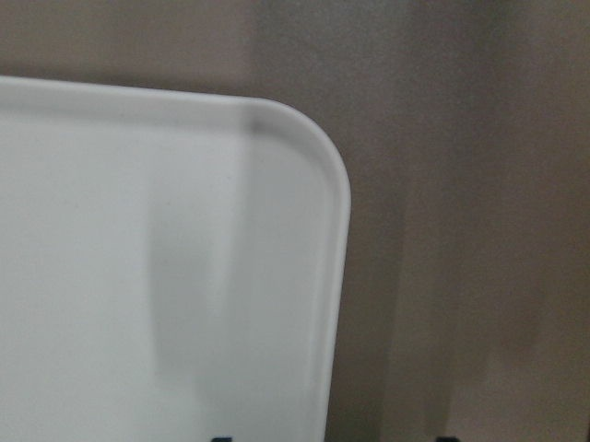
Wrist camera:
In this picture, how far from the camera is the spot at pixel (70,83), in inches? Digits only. 6.3
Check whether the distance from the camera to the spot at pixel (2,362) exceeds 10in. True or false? false
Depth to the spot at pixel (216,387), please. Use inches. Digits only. 6.3
